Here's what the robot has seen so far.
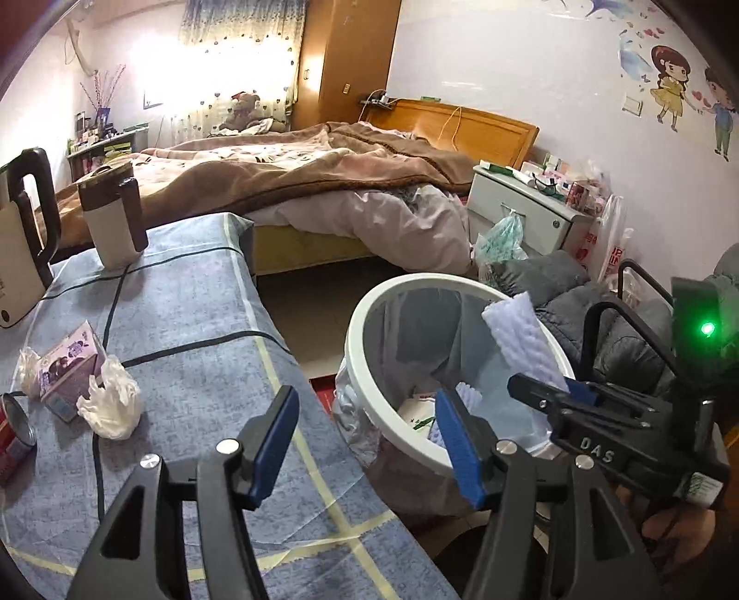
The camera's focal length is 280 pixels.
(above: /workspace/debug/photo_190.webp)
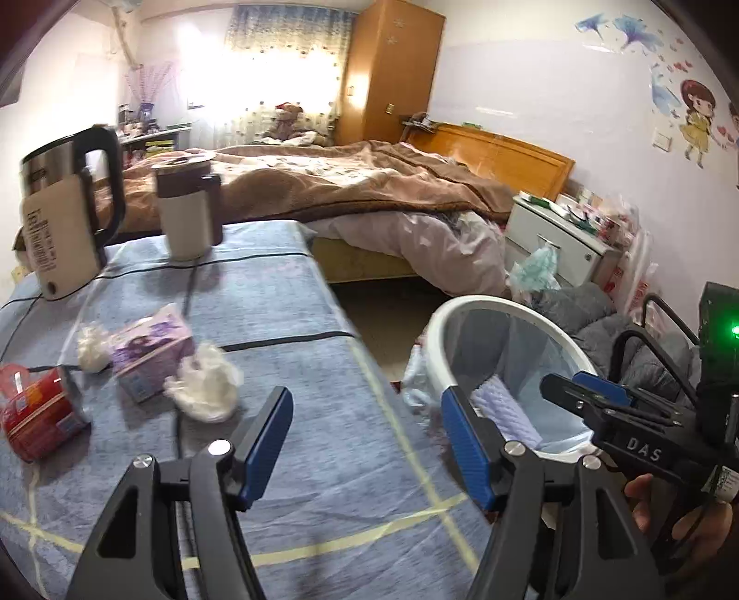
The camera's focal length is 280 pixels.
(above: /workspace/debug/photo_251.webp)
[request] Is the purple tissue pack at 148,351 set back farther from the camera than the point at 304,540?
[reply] yes
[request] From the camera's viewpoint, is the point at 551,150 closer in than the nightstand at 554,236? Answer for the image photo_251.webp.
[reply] no
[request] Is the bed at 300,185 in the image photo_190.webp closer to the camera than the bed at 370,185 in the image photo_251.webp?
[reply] yes
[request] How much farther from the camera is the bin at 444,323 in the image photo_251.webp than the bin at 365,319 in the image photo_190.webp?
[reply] 4.6 cm
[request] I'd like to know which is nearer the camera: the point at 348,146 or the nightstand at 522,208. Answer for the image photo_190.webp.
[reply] the nightstand at 522,208
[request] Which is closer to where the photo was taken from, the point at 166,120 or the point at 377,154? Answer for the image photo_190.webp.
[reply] the point at 377,154
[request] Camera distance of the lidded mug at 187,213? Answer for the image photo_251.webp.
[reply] 28.9 cm
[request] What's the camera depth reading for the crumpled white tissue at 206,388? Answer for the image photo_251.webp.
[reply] 15.8 cm
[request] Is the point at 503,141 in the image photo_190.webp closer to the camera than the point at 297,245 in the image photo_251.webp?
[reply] no
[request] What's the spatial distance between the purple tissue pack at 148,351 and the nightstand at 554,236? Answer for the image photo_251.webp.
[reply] 100.7 cm
